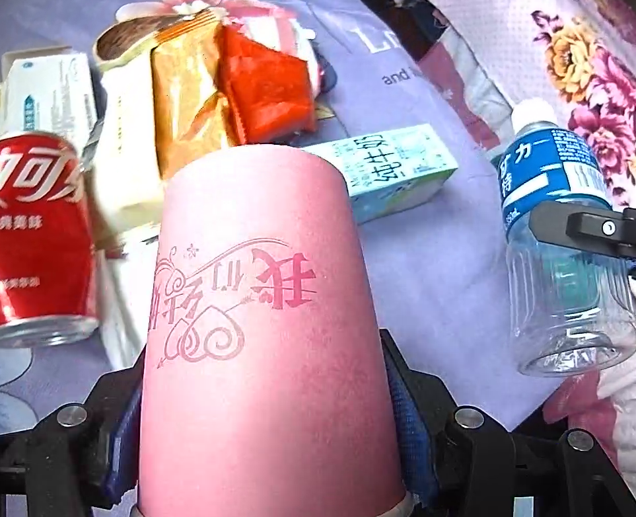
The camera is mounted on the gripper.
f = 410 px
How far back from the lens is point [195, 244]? 0.089 meters
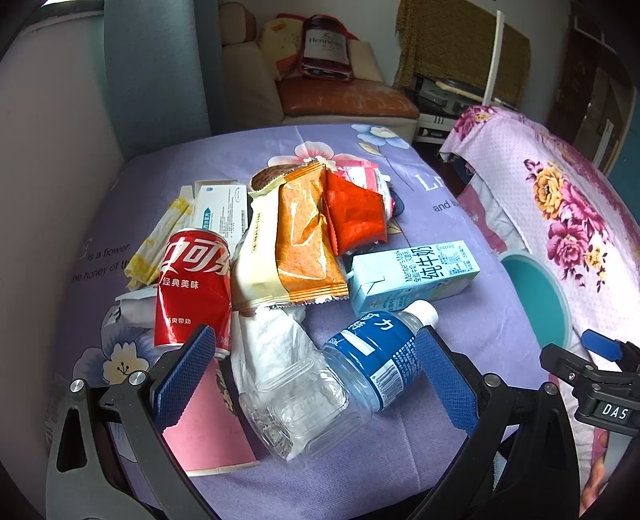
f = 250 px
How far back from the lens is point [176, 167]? 0.365 meters
